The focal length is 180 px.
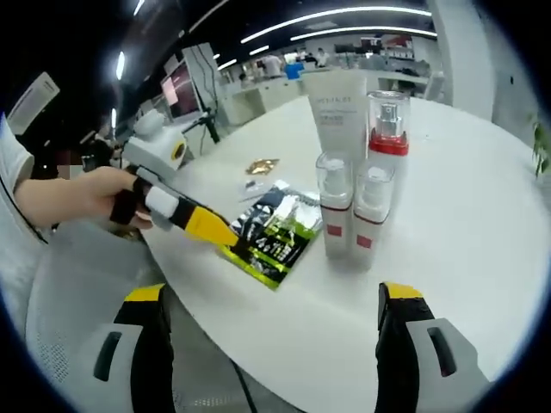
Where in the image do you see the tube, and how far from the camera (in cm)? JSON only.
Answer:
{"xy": [338, 108], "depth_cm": 13.7}

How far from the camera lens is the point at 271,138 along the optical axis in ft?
1.769

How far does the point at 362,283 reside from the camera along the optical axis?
0.559 ft

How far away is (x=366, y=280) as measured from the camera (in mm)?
172

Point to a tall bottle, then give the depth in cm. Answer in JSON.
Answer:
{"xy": [388, 138], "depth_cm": 12.2}

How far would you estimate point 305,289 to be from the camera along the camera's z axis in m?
0.188

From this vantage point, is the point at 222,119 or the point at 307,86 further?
the point at 222,119

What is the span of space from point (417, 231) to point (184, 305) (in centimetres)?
33.3

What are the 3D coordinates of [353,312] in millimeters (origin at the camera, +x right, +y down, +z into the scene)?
(82, 108, 151)

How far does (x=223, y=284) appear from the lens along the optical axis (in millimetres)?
220

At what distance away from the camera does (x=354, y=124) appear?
13.9 cm

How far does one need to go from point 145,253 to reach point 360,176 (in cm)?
40.3

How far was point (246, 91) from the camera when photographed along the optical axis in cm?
293.3

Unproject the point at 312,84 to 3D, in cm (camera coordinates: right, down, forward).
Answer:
(3.6, -11.1, 13.6)

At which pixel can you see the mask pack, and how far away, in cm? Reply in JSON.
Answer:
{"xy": [274, 232], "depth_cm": 25.7}

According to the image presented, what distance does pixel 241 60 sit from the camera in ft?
12.379

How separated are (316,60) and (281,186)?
500.8cm

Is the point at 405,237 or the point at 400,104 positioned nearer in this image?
the point at 400,104

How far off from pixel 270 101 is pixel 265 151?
8.562 feet

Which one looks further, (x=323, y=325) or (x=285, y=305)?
(x=285, y=305)
